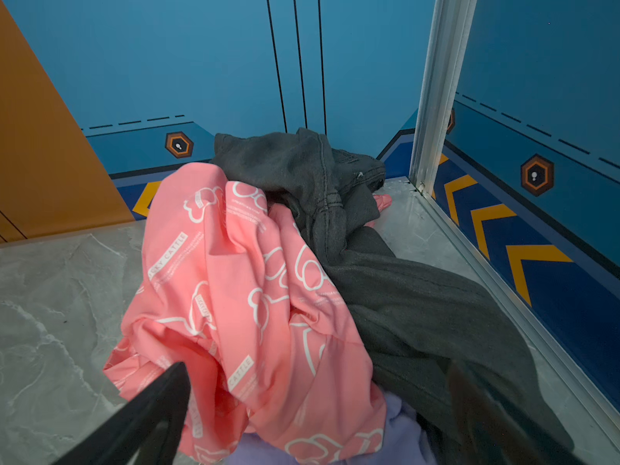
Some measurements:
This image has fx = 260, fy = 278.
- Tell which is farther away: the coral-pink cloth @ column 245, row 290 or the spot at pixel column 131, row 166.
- The spot at pixel column 131, row 166
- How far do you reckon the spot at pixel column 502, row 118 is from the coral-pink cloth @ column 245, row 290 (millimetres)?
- 392mm
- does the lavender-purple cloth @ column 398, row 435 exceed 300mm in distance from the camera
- No
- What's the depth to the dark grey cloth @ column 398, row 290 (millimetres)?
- 210mm
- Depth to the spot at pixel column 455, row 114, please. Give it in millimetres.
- 433mm
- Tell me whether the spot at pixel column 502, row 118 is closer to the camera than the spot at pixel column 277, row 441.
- No
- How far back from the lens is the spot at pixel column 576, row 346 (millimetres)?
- 295mm
